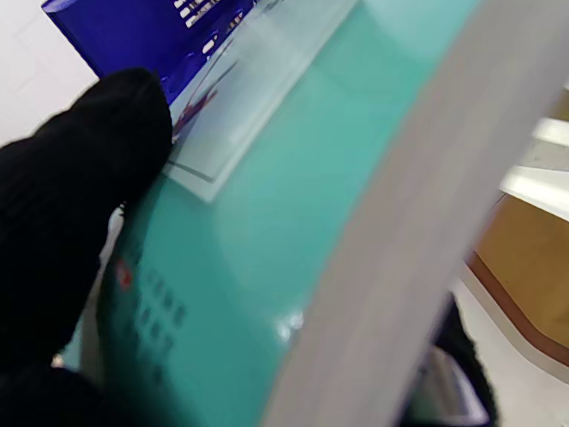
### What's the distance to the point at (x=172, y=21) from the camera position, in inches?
11.1

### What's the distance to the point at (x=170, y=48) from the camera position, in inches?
11.4

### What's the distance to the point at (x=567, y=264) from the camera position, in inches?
29.5

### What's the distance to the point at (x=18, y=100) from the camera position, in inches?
19.2

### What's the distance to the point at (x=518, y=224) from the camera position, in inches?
29.4

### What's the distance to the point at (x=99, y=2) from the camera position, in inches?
9.7

